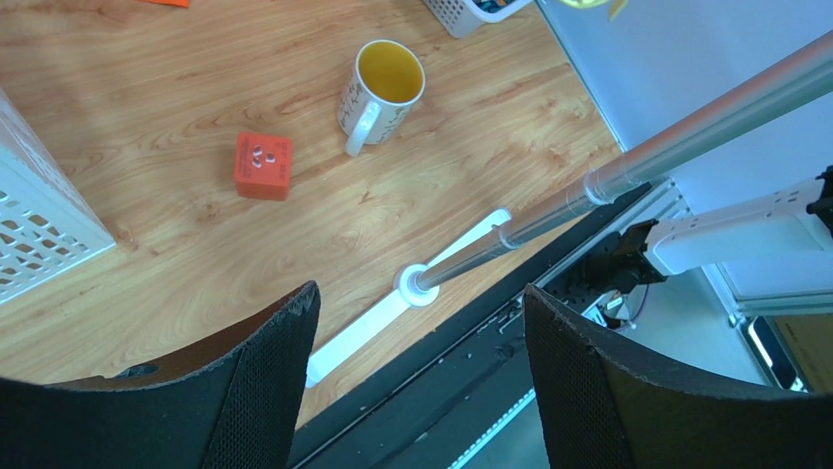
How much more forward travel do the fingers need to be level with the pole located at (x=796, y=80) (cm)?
Approx. 6.6 cm.
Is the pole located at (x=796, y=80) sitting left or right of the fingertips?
It's right for the pole located at (x=796, y=80).
